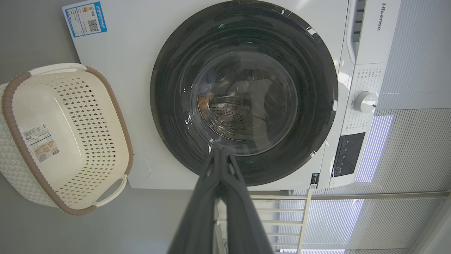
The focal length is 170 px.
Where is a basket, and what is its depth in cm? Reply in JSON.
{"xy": [66, 154], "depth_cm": 40.4}
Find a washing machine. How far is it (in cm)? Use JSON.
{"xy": [229, 72], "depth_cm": 44.1}
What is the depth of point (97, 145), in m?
0.45
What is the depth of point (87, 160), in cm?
44.5
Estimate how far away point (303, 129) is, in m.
0.43
